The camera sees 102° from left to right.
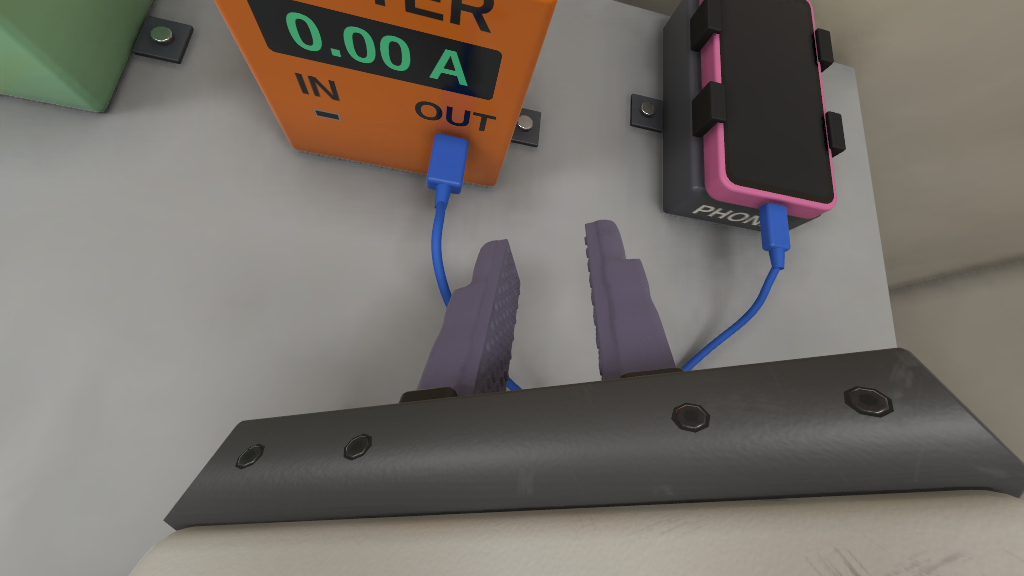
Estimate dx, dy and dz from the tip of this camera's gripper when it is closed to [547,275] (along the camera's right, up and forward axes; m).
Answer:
(0.006, -0.005, 0.080)

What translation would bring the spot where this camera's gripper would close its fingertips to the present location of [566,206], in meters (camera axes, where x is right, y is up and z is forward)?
(0.018, 0.036, 0.094)

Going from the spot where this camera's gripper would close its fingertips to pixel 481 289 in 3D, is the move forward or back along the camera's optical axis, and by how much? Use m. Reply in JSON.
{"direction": "back", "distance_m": 0.029}

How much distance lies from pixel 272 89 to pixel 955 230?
83.0 cm

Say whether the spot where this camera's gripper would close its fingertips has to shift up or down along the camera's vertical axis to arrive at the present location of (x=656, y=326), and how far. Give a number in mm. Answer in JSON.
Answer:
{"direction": "down", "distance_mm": 20}

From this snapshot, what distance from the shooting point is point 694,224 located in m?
0.260

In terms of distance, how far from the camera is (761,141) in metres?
0.225

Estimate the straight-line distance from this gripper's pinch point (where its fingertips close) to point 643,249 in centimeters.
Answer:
11.7

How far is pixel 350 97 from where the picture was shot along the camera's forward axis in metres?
0.175

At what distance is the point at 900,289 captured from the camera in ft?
2.666

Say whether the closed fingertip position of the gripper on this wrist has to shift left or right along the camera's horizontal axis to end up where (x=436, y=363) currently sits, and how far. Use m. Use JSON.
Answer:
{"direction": "left", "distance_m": 0.032}

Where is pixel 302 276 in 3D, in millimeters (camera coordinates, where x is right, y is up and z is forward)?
(-103, 6, 206)

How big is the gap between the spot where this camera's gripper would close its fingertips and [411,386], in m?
0.101

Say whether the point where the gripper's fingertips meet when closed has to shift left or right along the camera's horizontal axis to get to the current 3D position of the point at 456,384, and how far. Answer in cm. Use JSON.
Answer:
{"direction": "left", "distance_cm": 2.6}

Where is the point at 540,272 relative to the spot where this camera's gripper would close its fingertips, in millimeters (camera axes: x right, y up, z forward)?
(2, -3, 80)

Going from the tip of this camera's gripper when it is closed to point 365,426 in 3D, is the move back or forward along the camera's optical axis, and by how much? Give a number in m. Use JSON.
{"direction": "back", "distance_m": 0.081}

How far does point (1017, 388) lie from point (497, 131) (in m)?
0.917

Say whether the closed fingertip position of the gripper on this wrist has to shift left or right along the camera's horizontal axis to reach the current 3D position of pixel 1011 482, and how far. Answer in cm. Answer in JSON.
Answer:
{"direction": "right", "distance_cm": 3.6}

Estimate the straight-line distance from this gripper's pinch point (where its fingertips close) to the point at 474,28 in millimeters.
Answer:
79

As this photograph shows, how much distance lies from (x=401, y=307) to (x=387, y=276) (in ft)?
0.058
